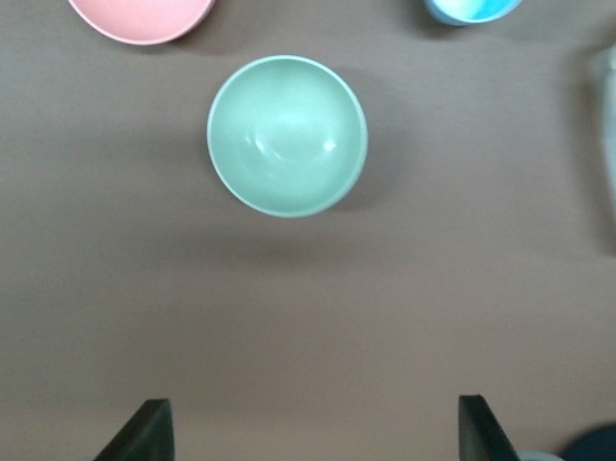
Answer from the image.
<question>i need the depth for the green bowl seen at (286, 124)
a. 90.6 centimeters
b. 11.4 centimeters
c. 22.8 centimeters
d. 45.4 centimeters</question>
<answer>d</answer>
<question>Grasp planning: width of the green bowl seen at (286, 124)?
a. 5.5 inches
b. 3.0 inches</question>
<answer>a</answer>
